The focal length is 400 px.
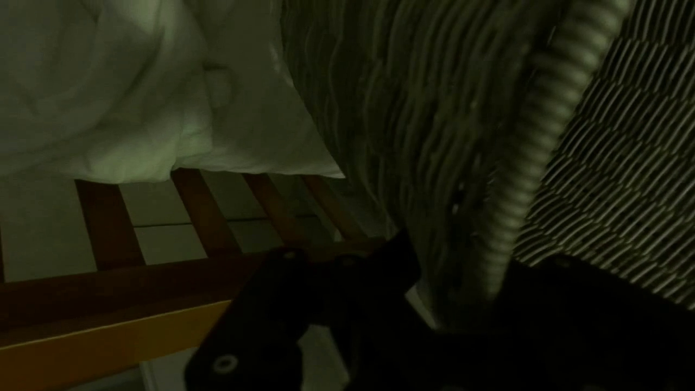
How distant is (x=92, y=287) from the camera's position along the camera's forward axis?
0.314 meters

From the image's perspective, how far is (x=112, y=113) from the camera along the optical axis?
0.299 meters

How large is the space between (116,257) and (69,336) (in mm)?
95

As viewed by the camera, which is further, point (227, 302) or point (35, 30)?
point (227, 302)

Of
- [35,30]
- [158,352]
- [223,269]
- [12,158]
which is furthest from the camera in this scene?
[223,269]

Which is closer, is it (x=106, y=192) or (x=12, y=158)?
(x=12, y=158)

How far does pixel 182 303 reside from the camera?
0.332 meters

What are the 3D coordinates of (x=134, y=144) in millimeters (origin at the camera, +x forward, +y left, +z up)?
(323, 174, 43)

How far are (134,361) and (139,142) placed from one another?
0.180 metres

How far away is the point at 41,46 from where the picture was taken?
0.833ft

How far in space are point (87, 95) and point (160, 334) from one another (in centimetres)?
19.2

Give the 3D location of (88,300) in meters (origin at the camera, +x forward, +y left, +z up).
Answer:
(0.303, 0.199, -0.079)

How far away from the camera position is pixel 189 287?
350mm

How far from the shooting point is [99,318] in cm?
29.4

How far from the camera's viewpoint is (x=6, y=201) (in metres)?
0.354

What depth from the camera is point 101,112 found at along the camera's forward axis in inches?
11.34

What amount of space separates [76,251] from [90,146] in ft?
0.336

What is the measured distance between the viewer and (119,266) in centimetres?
35.4

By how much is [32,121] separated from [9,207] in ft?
0.426

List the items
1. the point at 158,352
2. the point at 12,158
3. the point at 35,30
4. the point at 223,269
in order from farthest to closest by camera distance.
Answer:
the point at 223,269
the point at 158,352
the point at 12,158
the point at 35,30

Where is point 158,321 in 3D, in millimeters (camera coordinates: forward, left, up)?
(317, 153, -99)

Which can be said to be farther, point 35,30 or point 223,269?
point 223,269

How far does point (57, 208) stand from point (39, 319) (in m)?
0.131
